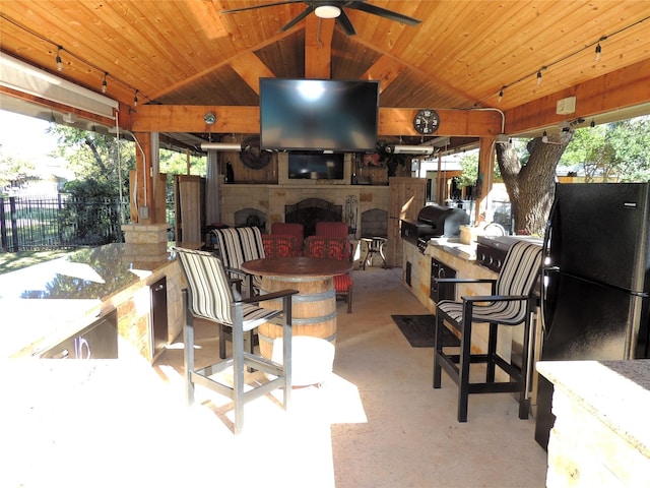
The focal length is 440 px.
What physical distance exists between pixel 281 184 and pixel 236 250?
5.42m

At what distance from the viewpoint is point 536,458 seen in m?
2.43

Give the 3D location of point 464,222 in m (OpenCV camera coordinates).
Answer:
(1.78, -0.28, 5.59)

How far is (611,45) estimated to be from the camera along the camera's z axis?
2857mm

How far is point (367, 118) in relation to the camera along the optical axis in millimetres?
4277

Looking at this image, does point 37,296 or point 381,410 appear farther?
point 381,410

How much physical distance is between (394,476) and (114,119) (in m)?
4.02

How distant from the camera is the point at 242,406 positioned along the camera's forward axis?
102 inches

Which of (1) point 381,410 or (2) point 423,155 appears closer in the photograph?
(1) point 381,410

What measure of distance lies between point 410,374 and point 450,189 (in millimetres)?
11092

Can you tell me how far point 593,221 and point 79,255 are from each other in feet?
13.1

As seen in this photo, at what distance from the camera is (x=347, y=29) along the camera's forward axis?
3125 millimetres

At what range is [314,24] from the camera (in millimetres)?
4469

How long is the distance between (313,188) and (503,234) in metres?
5.35

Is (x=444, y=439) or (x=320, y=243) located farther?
(x=320, y=243)

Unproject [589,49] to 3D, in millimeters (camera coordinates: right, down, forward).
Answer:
(1810, -1330, 3000)

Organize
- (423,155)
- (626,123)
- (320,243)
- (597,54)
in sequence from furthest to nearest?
1. (626,123)
2. (423,155)
3. (320,243)
4. (597,54)

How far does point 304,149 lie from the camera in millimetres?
4363

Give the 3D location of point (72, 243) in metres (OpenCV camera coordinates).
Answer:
(-5.55, -0.01, 9.65)

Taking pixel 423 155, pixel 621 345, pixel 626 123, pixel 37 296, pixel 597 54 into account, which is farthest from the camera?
pixel 626 123

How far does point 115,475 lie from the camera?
102 centimetres

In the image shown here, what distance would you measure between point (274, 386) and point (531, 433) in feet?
5.28

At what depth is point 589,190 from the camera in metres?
2.22
